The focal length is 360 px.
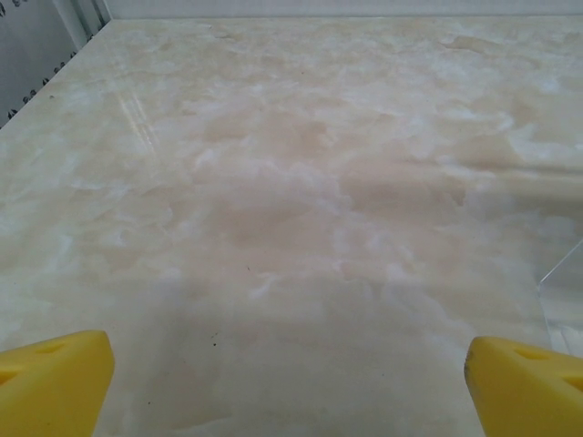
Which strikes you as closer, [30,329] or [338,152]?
[30,329]

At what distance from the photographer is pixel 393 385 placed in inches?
5.57

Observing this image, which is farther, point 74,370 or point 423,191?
point 423,191

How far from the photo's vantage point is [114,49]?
347 millimetres

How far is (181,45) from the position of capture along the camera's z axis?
1.119ft

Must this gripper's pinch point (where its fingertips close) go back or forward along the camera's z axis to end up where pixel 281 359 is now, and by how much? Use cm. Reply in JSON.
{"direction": "forward", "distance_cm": 5.7}

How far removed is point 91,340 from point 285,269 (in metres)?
0.104

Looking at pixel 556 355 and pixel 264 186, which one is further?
pixel 264 186

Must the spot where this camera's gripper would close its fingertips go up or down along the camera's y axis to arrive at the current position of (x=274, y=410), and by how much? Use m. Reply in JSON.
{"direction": "down", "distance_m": 0.039}

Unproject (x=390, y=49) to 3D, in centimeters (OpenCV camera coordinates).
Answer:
(9.1, -15.0, 30.9)

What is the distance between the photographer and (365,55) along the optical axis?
30.6 centimetres

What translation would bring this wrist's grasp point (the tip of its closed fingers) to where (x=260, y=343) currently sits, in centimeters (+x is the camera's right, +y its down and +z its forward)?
(-1.2, 1.9, 6.2)

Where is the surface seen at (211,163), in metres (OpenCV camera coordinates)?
(-0.047, -0.038, 0.231)

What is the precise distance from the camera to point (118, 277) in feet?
0.595

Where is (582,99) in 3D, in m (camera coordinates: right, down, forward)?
(0.208, -0.085, 0.248)

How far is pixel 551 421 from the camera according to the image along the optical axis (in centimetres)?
6.5

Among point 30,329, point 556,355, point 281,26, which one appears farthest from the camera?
point 281,26

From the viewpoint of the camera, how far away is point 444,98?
0.259m

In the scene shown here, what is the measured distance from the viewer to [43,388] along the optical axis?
0.070 meters

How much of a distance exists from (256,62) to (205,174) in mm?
141

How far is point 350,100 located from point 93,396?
24.2 centimetres

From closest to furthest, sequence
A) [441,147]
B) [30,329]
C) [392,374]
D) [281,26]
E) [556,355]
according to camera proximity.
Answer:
[556,355] → [392,374] → [30,329] → [441,147] → [281,26]

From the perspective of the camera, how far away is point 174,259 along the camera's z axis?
0.610ft

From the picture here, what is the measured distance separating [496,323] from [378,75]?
0.685 ft

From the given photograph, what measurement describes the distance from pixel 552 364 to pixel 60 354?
0.104 m

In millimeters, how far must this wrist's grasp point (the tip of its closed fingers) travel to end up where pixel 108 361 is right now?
48

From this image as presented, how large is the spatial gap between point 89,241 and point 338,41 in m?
0.268
